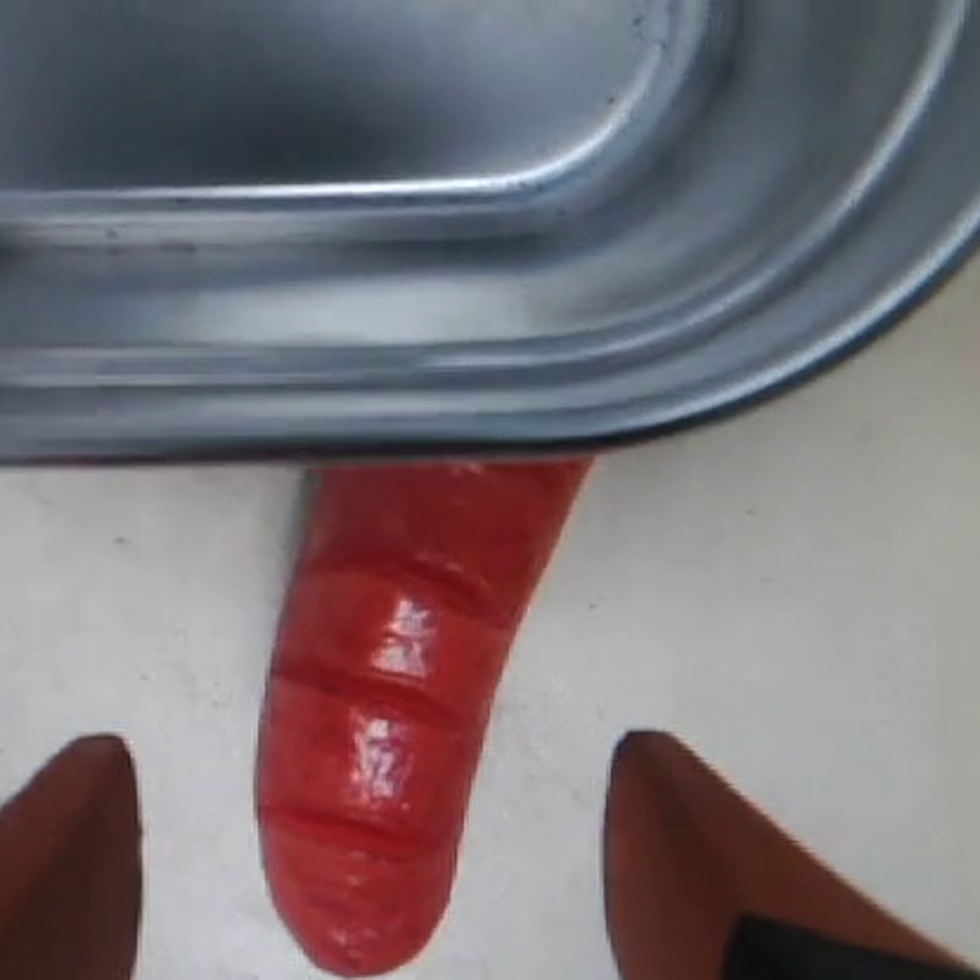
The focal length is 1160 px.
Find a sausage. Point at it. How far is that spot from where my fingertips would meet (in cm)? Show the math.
Where the fingertips would meet: pixel (375, 825), depth ≈ 12.0 cm
Sausage: pixel (422, 557), depth ≈ 12.2 cm
Forward = object depth − fingertip depth = 12.2 − 12.0 = 0.2 cm
Right of the fingertips ≈ 0.5 cm
Down from the fingertips ≈ -2.7 cm
Total distance = √(forward² + right² + down²) = √(0.2² + 0.5² + (-2.7)²) = 2.8 cm
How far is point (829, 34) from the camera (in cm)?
11.0
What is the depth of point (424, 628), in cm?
12.5
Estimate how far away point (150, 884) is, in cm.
17.1
